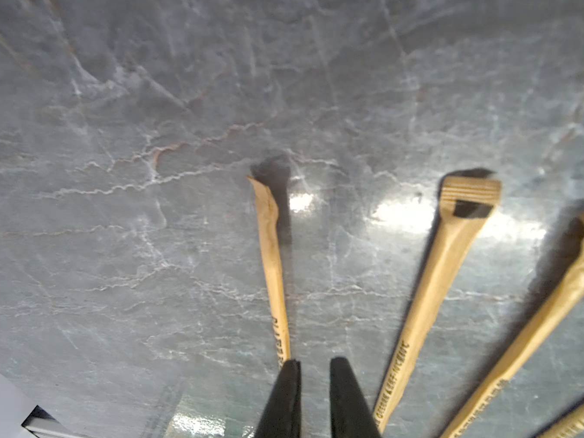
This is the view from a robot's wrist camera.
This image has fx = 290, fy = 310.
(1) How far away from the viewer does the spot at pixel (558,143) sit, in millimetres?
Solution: 72 mm
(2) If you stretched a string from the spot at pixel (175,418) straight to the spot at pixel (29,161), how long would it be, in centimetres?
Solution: 23 cm
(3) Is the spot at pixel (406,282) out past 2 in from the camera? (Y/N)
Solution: Y
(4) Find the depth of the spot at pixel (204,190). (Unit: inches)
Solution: 4 in
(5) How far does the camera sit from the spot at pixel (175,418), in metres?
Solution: 0.26 m
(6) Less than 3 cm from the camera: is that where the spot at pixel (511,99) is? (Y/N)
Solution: N
